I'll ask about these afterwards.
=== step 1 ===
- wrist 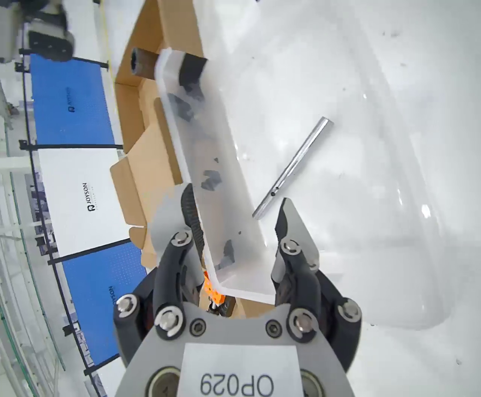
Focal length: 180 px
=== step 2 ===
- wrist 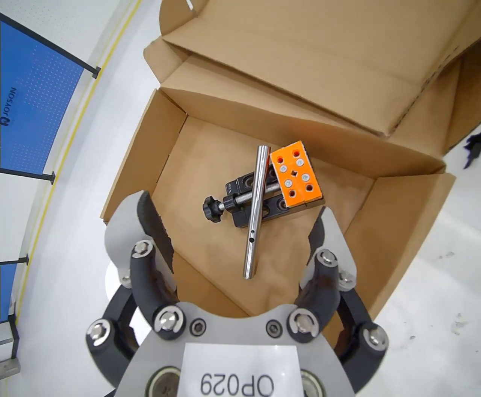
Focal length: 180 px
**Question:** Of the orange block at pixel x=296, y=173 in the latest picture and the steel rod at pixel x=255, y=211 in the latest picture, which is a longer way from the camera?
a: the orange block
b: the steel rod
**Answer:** b

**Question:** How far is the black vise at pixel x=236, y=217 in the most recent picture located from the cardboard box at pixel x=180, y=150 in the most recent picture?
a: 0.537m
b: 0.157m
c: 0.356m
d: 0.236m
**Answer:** b

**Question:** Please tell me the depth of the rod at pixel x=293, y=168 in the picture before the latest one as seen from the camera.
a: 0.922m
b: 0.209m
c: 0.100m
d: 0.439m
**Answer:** b

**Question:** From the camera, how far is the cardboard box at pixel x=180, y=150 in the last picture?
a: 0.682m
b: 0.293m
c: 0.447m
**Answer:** b

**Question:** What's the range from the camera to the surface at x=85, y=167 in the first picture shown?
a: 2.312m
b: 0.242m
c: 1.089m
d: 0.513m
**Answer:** a

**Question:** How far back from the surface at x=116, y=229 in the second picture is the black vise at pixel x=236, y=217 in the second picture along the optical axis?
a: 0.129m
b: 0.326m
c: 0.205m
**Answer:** a

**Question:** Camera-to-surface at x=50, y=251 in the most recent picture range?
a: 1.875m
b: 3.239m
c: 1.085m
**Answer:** a

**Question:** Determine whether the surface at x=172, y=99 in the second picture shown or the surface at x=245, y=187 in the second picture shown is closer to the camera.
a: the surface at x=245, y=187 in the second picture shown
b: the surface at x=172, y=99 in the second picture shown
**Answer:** a

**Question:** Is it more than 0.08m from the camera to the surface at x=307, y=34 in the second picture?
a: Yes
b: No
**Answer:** a

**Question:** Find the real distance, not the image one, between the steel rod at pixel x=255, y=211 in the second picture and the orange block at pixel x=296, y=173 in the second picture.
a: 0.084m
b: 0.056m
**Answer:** b

